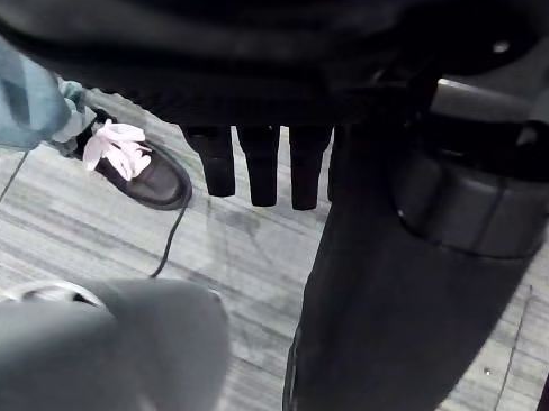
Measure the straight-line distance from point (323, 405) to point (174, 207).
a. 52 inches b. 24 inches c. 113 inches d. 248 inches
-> b.
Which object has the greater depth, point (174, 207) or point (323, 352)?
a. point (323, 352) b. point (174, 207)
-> b.
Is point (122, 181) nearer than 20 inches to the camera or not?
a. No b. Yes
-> a.
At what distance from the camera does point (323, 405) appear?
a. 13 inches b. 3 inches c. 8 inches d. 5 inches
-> b.
